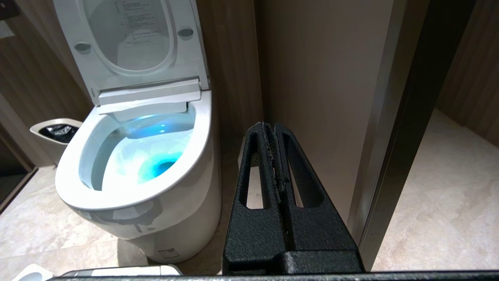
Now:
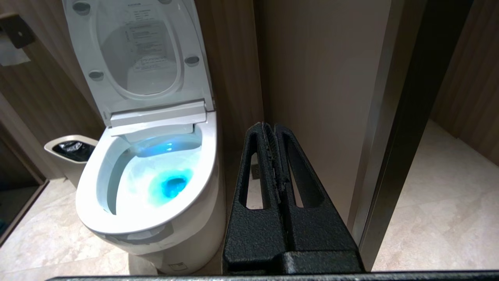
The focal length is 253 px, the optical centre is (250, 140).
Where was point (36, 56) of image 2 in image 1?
[21, 30]
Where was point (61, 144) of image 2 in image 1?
[49, 127]
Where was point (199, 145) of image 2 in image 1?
[193, 125]
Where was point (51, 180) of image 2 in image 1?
[40, 168]
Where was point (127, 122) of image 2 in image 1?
[116, 100]
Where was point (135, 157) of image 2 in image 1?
[125, 138]
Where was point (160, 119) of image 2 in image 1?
[152, 97]
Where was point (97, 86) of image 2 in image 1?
[83, 60]
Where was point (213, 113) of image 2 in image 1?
[208, 92]
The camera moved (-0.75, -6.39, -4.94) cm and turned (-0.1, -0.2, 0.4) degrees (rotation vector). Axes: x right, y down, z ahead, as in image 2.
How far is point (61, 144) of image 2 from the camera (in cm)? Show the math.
In image 1: (49, 127)
Lens distortion: small
Without the rotation = (49, 127) rotated by (0.1, 0.2, -0.4) degrees = (50, 128)
Shift in y = 128 − 144 = -16 px
Pixels from centre = 128 − 140 = -12 px
Depth = (focal length × move down − pixels from centre × move ahead) ÷ shift = (253 × (-6.39) − (-12) × (-4.94)) ÷ (-16) = (-1616.67 − 59.28) ÷ (-16) = -1675.95 ÷ (-16) = 104.7 cm
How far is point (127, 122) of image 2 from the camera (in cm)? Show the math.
In image 1: (116, 100)
Lens distortion: small
Without the rotation = (116, 100) rotated by (0.1, 0.2, -0.4) degrees = (117, 101)
Shift in y = 101 − 122 = -21 px
Pixels from centre = 101 − 140 = -39 px
Depth = (focal length × move down − pixels from centre × move ahead) ÷ shift = (253 × (-6.39) − (-39) × (-4.94)) ÷ (-21) = (-1616.67 − 192.66) ÷ (-21) = -1809.33 ÷ (-21) = 86.2 cm
